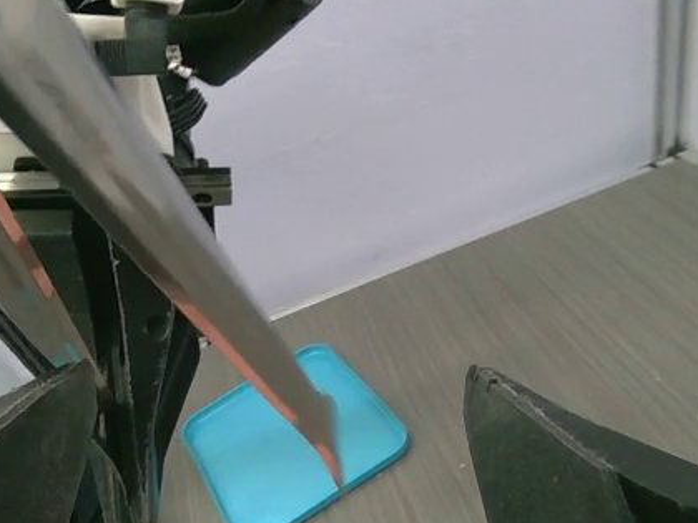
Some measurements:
distance camera point <545, 37>
=> It's about 0.775 m away.
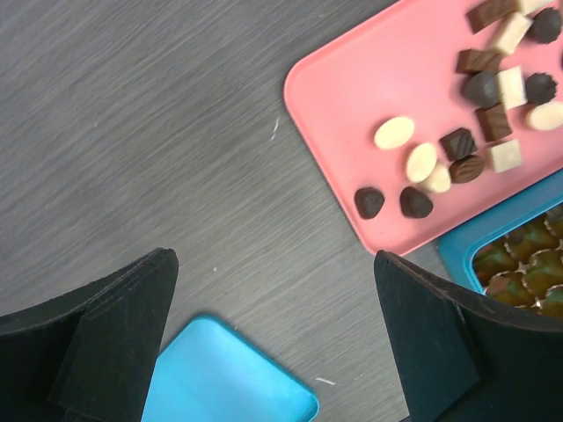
distance camera point <501, 403>
=> It's about 0.068 m away.
